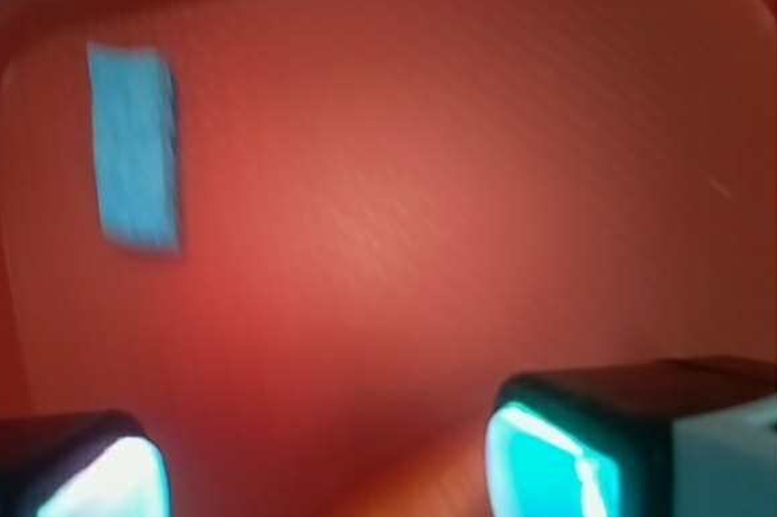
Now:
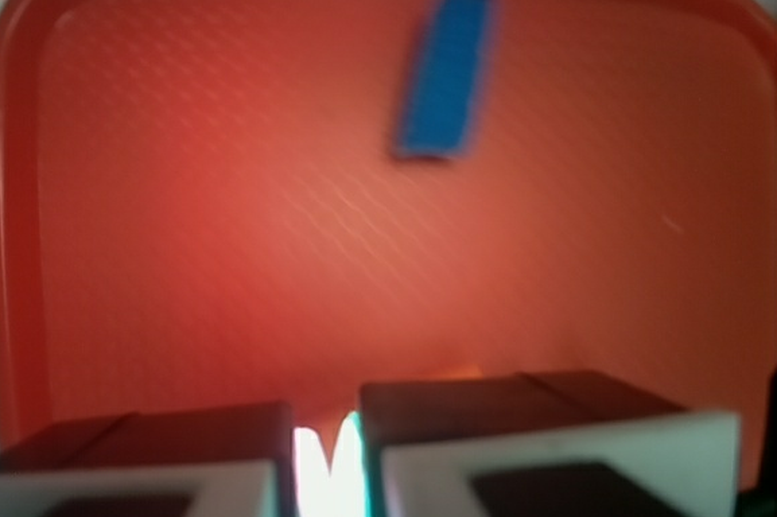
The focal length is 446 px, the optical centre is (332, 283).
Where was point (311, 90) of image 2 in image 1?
[285, 105]
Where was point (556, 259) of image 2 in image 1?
[598, 248]
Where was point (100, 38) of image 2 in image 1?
[47, 89]
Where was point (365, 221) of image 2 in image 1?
[369, 241]
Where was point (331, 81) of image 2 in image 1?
[306, 91]
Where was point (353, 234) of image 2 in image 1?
[358, 259]
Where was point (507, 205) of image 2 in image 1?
[529, 196]
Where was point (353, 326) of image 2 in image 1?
[375, 363]
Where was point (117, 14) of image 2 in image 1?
[62, 60]
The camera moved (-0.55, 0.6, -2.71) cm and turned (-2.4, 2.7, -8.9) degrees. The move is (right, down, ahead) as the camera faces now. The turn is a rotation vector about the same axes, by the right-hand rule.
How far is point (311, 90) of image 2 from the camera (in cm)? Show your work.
In image 1: (285, 105)
Lens distortion: small
With the camera's turn undone = (285, 105) rotated by (2.4, -2.7, 8.9) degrees = (293, 75)
Disparity in x = 293 - 311 = -18 px
Pixels from centre = 293 - 332 = -39 px
Depth = (focal length * move right - pixels from centre * move ahead) / disparity = (446 * (-0.55) - (-39) * (-2.71)) / (-18) = (-245.3 - 105.69) / (-18) = -350.99 / (-18) = 19.5 cm
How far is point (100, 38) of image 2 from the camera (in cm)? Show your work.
In image 1: (47, 89)
Lens distortion: too large to triangulate
Depth ~ 19.1 cm
